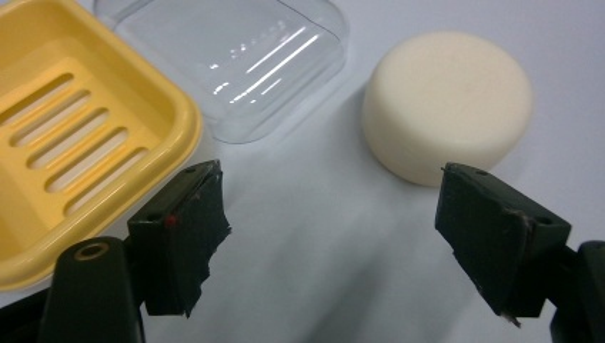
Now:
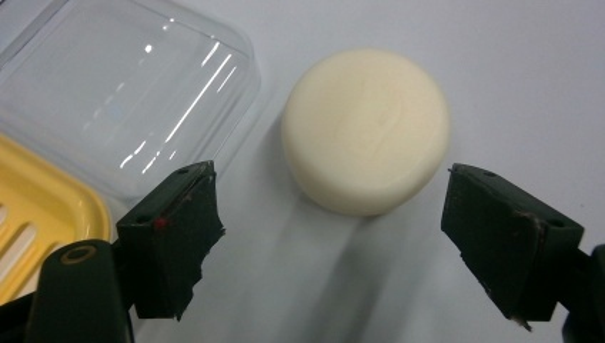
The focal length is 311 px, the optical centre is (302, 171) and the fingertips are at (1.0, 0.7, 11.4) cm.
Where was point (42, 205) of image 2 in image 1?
[141, 112]
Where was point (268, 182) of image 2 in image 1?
[342, 139]
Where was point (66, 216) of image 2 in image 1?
[160, 124]
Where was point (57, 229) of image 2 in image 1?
[147, 136]
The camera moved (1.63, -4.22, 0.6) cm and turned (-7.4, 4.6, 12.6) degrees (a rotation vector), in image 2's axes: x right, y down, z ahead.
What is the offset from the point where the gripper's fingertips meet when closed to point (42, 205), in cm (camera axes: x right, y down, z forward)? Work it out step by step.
In image 1: (141, 112)
Lens distortion: small
With the camera's turn undone = (141, 112) rotated by (7.4, -4.6, -12.6) degrees = (89, 108)
Parallax in y = 108 − 205 = -97 px
Pixels from centre = 108 − 171 = -63 px
Depth = (focal length × move down − pixels from centre × move ahead) / parallax = (311 × (-4.22) − (-63) × 0.6) / (-97) = (-1312.42 − (-37.8)) / (-97) = -1274.62 / (-97) = 13.1 cm
Right of the camera ≈ -11.1 cm
Down from the camera ≈ 1.4 cm
Offset = (right, down, depth) − fingertips = (-11.1, 1.4, 13.1) − (1.0, 0.7, 11.4) = (-12.1, 0.7, 1.7) cm
Between the fingers? no
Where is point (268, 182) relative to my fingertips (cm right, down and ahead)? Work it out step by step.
In image 1: (342, 139)
Lens distortion: small
With the camera's turn undone = (342, 139) rotated by (7.4, -4.6, -12.6) degrees = (305, 93)
Parallax in y = 93 − 182 = -89 px
Pixels from centre = 93 − 171 = -78 px
Depth = (focal length × move down − pixels from centre × move ahead) / parallax = (311 × (-4.22) − (-78) × 0.6) / (-89) = (-1312.42 − (-46.8)) / (-89) = -1265.62 / (-89) = 14.2 cm
Right of the camera = (x − centre x) × depth / focal length = (268 − 302) × 14.2 / 311 = -1.6 cm
Down from the camera = (y − centre y) × depth / focal length = (182 − 171) × 14.2 / 311 = 0.5 cm
Offset = (right, down, depth) − fingertips = (-1.6, 0.5, 14.2) − (1.0, 0.7, 11.4) = (-2.6, -0.2, 2.8) cm
Between the fingers? no
